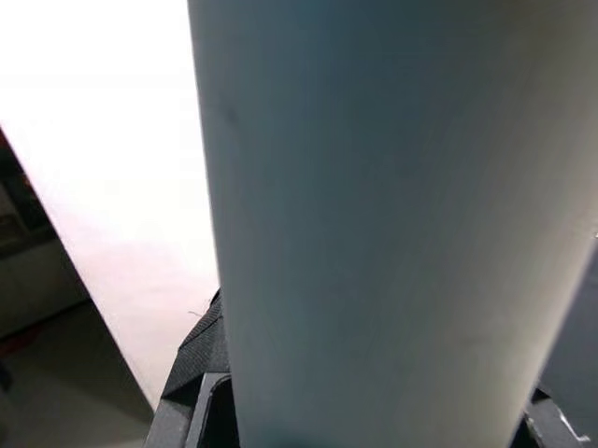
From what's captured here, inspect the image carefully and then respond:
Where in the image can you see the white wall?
[84, 187]

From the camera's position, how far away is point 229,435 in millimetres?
65

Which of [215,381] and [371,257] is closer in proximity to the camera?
[371,257]

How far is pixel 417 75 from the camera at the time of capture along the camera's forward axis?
1.44 inches

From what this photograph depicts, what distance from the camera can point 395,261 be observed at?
0.144 feet

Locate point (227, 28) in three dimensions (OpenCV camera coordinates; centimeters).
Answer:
(-0.8, -2.1, 4.1)

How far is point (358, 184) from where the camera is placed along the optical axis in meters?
0.041

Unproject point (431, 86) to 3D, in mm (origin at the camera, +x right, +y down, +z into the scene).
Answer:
(13, -13, 37)

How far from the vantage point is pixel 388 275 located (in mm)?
45

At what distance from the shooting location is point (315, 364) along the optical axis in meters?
0.052

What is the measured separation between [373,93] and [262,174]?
1.6 cm

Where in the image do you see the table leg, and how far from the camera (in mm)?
(391, 215), 42 mm

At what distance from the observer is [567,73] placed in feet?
0.126

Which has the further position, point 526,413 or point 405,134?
point 526,413

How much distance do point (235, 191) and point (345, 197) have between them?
0.015m

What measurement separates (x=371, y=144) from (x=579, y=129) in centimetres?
2.3

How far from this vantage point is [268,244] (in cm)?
4.8
